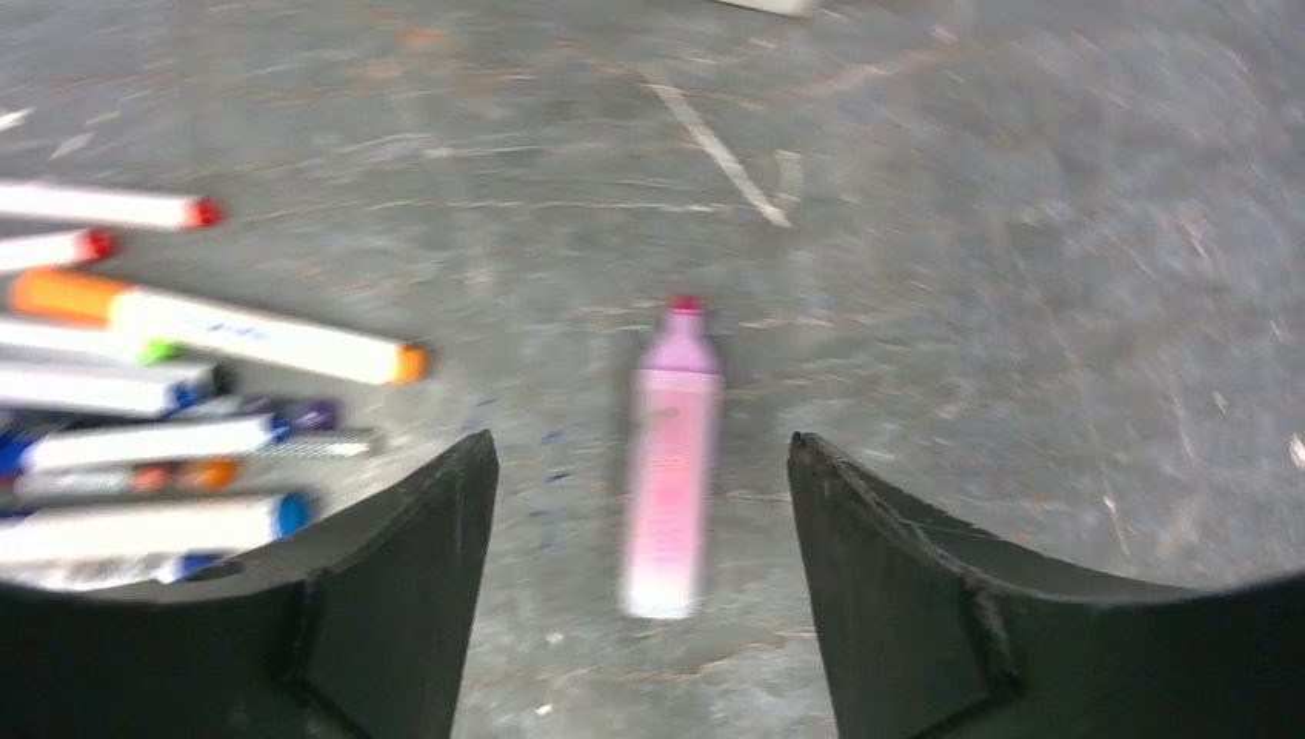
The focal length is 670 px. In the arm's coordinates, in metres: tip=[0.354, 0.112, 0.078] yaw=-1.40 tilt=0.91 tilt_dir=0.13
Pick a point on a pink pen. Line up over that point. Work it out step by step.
Pink pen: at (677, 381)
Spot straight below the gripper: (633, 427)
Error right in the image ≈ 0.014 m
Error up in the image ≈ 0.015 m
Image right, in the arm's axes = (cos(yaw), sin(yaw)) = (cos(-1.40), sin(-1.40)) = (0.170, -0.985)
Image up, in the arm's axes = (-sin(yaw), cos(yaw)) = (0.985, 0.170)
Move = error right × image right + error up × image up = 0.014 × (0.170, -0.985) + 0.015 × (0.985, 0.170) = (0.017, -0.011) m
Target = tip + move = (0.354, 0.112) + (0.017, -0.011) = (0.371, 0.101) m
Distance to move = √(0.017² + (-0.011)²) = 0.02025 m
Lined up before moving (within 0.02 m)? 0.02025 ≥ 0.02, so no
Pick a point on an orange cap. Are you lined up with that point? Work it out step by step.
Orange cap: at (202, 476)
Spot straight below the gripper: (633, 427)
Error right in the image ≈ -0.136 m
Error up in the image ≈ -0.014 m
Image right, in the arm's axes = (cos(yaw), sin(yaw)) = (cos(-1.40), sin(-1.40)) = (0.170, -0.985)
Image up, in the arm's axes = (-sin(yaw), cos(yaw)) = (0.985, 0.170)
Move = error right × image right + error up × image up = -0.136 × (0.170, -0.985) + (-0.014) × (0.985, 0.170) = (-0.037, 0.132) m
Target = tip + move = (0.354, 0.112) + (-0.037, 0.132) = (0.317, 0.244) m
Distance to move = √((-0.037)² + 0.132²) = 0.137 m
Lined up (within 0.02 m)? 0.137 ≥ 0.02, so no
